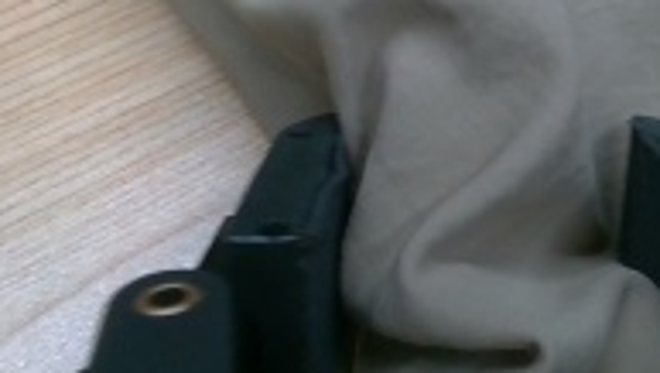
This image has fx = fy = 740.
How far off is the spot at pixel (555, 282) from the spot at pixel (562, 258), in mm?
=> 4
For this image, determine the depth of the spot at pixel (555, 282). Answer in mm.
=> 90
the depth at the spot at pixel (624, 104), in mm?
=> 103
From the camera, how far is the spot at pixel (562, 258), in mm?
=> 93
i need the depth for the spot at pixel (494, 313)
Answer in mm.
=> 87
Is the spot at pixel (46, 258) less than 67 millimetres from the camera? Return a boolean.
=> false
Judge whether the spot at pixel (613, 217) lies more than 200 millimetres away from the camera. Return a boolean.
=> false
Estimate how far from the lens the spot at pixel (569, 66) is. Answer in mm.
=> 94
